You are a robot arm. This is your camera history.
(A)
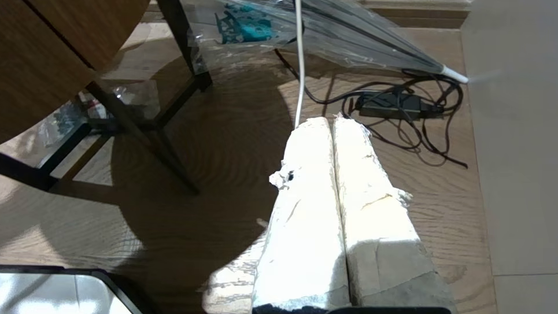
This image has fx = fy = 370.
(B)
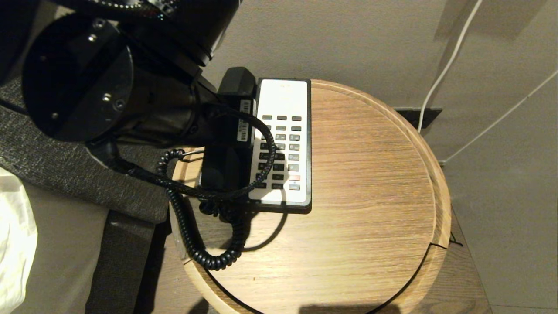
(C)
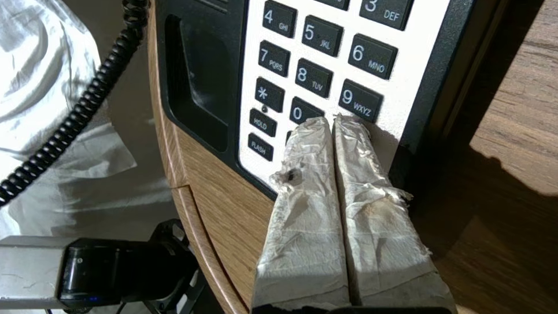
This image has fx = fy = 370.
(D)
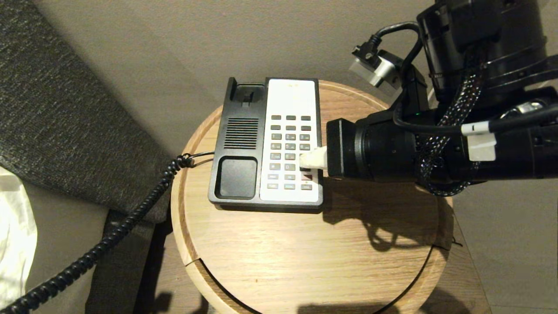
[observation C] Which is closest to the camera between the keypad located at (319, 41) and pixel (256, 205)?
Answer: the keypad located at (319, 41)
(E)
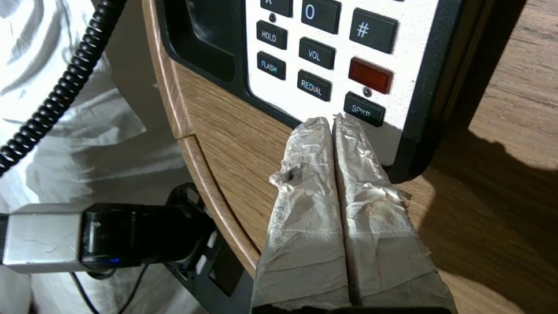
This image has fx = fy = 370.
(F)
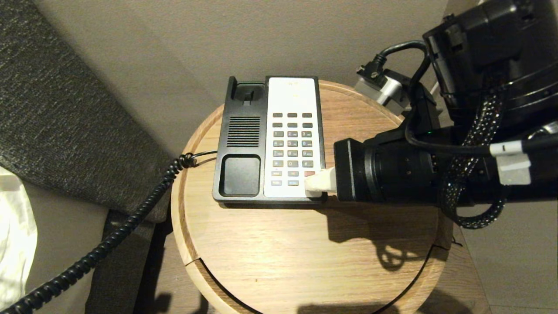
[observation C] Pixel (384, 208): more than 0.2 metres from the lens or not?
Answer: nope
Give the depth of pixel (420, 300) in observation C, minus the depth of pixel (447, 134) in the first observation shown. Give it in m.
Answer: -0.472 metres
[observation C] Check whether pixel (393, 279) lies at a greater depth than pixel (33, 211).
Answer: nope
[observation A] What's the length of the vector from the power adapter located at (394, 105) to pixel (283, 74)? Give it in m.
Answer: approximately 0.199 metres
